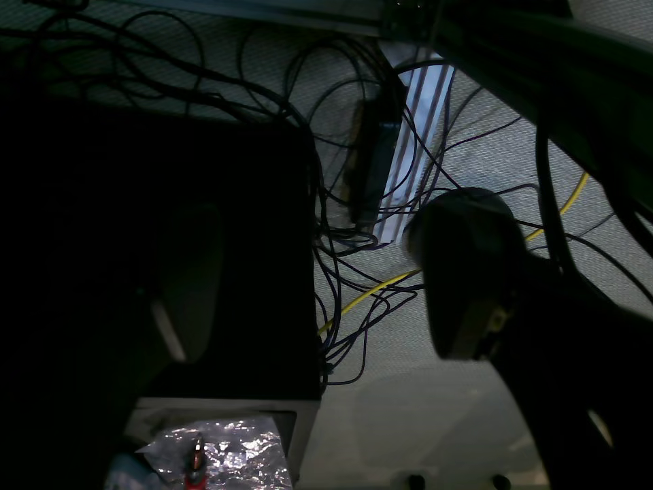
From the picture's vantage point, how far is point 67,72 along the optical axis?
632 millimetres

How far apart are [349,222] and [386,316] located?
31.9 cm

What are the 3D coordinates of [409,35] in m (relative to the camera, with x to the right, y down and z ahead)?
(0.126, -0.318, 0.560)

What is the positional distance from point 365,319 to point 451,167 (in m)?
0.42

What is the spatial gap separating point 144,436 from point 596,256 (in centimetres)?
103.9

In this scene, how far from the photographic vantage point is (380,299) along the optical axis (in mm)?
896

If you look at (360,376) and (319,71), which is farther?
(360,376)

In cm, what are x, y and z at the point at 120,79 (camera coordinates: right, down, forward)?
(-34.9, -28.1, 63.1)

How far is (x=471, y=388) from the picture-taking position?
113.3 cm

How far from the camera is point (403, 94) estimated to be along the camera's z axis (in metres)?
0.63

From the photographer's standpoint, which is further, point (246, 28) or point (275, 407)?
point (246, 28)

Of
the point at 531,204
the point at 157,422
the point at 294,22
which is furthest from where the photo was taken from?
the point at 531,204

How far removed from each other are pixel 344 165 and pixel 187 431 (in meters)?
0.55

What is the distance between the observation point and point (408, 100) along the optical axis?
0.64 metres

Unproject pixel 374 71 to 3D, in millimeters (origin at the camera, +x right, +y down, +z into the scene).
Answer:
(81, -293, 624)

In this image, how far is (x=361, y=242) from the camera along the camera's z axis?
0.79 metres

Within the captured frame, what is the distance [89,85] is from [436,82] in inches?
23.25

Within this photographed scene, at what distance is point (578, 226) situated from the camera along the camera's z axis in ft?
2.86

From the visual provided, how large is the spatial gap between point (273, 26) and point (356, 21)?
134 mm

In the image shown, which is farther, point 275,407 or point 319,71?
point 319,71

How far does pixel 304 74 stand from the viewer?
628 millimetres

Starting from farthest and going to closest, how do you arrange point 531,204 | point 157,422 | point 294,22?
point 531,204
point 294,22
point 157,422

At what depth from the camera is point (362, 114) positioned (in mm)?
662
